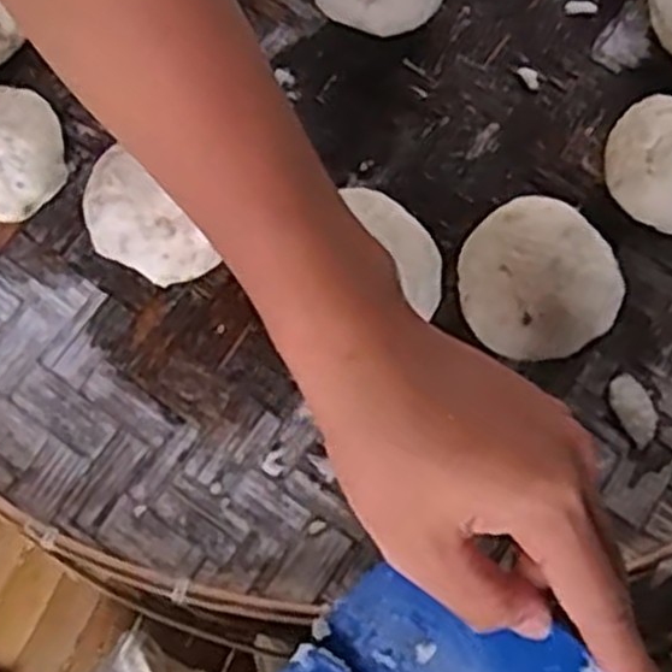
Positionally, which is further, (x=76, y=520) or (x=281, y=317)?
(x=76, y=520)

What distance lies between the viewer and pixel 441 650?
1.381 feet

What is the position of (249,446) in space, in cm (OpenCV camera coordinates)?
(-4.3, 5.3, 48.2)

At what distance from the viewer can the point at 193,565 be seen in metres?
0.474

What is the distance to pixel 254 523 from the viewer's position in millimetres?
476

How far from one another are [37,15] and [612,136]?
0.969 ft

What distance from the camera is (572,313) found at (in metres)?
0.450

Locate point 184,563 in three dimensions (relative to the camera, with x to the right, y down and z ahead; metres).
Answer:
(-0.073, 0.106, 0.475)

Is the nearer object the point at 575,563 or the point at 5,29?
the point at 575,563

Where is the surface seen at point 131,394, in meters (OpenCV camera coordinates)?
(-0.104, 0.028, 0.489)

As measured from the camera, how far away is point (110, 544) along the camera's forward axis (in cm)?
47.8

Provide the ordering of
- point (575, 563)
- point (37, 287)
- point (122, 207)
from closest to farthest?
point (575, 563) < point (122, 207) < point (37, 287)

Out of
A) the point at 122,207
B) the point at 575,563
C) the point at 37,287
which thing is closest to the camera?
the point at 575,563

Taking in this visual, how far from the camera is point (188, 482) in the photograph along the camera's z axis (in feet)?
1.577

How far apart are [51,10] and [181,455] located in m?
0.235

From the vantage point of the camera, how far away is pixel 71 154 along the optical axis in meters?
0.515

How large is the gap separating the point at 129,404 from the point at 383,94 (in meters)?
0.214

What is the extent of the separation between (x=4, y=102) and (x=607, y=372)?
0.339 metres

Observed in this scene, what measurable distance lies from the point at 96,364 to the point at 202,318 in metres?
0.059

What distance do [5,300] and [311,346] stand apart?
0.238 metres

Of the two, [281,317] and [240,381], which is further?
[240,381]

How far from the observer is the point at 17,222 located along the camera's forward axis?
50.7cm

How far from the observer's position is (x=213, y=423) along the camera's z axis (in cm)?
48.5
